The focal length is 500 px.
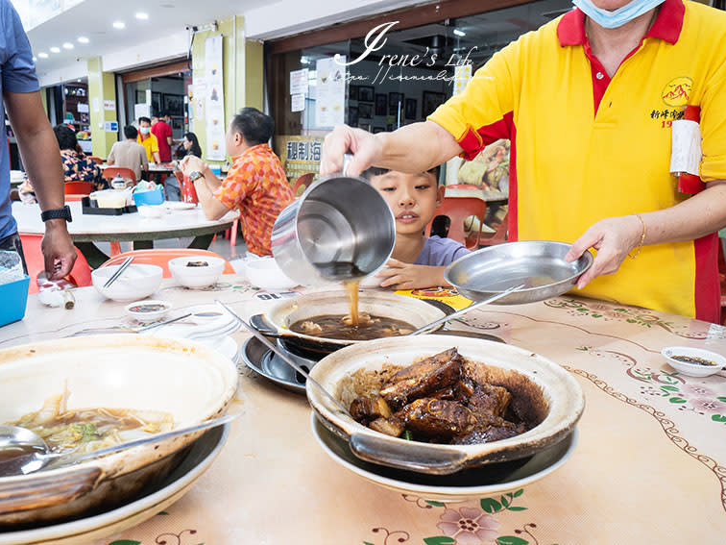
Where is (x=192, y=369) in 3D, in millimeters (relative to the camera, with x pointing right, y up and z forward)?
(-247, -140, 713)

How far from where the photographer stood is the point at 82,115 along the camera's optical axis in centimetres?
1979

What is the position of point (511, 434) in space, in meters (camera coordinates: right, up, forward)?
(0.19, -0.21, 0.65)

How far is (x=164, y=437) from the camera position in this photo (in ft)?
1.57

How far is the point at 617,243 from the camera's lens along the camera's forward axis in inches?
53.0

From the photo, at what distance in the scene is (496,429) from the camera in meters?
0.66

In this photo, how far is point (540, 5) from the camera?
5.76m

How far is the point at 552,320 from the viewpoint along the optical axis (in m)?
1.53

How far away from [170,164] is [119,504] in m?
12.3

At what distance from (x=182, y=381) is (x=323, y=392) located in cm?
21

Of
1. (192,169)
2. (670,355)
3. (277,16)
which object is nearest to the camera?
(670,355)

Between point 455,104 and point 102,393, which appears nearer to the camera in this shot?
point 102,393

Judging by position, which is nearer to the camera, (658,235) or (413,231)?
(658,235)

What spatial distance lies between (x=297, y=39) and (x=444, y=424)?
9.27 m

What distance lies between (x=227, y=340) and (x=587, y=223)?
1.35 metres

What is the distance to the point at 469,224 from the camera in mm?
6079

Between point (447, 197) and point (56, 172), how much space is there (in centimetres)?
334

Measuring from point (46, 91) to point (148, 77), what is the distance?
1010cm

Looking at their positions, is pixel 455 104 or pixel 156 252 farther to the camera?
pixel 156 252

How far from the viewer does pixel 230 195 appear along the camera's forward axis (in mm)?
3509

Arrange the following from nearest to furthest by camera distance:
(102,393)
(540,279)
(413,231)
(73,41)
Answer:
1. (102,393)
2. (540,279)
3. (413,231)
4. (73,41)

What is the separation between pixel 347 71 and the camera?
8058mm

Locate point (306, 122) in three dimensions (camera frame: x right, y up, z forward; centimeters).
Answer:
(-102, 271, 899)
